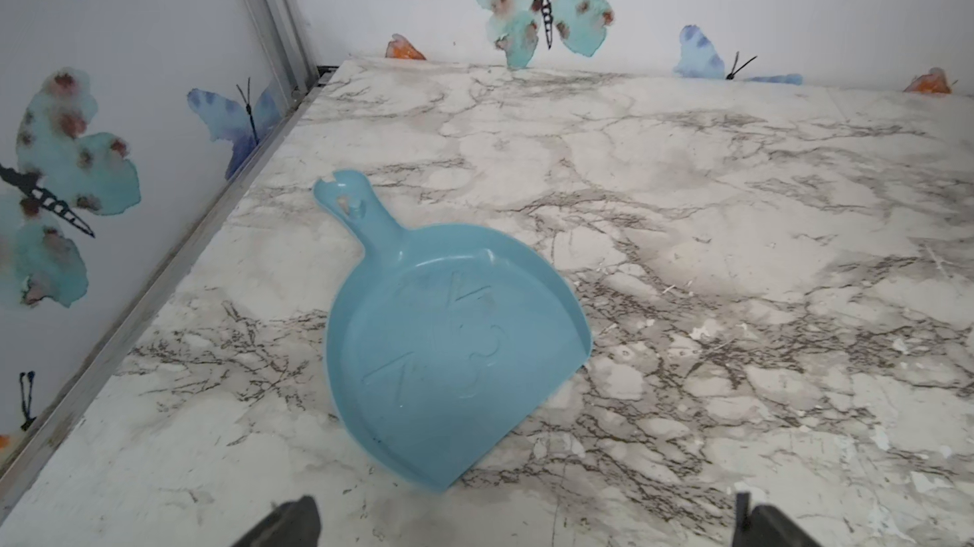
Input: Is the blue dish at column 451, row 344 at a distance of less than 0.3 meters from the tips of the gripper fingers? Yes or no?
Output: yes
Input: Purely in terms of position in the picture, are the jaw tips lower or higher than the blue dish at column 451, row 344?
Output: lower
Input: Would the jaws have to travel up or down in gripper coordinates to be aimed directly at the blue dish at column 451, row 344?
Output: down
